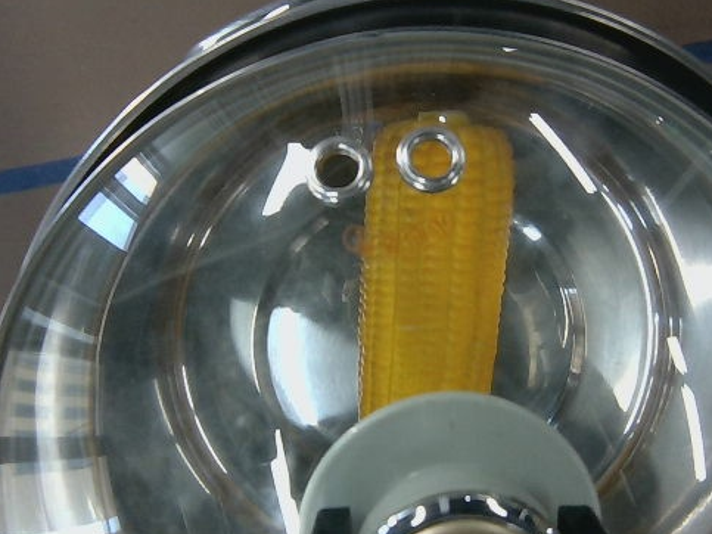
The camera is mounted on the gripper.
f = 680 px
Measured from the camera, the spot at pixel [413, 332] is 22.3 centimeters away.
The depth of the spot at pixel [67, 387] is 20.3 centimeters.
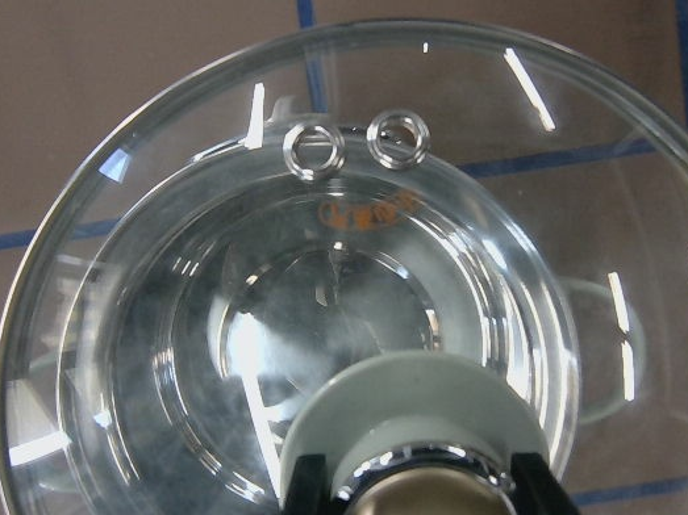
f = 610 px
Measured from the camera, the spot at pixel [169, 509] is 23.0 centimeters away.
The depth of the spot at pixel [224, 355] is 24.9 centimeters.
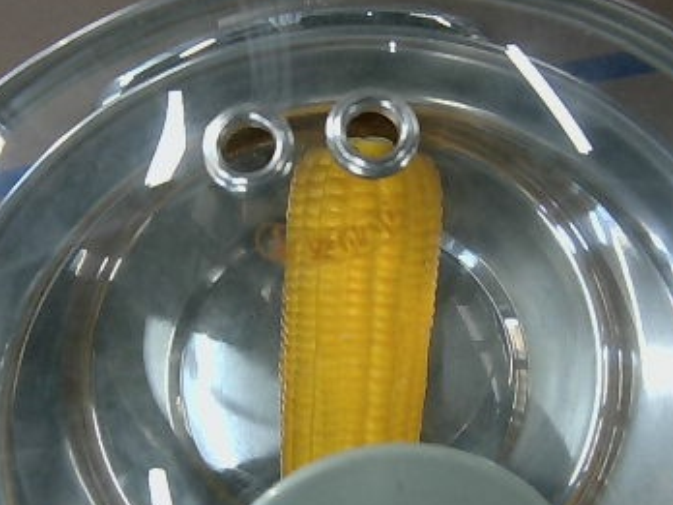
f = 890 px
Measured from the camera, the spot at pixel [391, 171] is 24.5 centimeters away.
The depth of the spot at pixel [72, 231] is 23.5 centimeters.
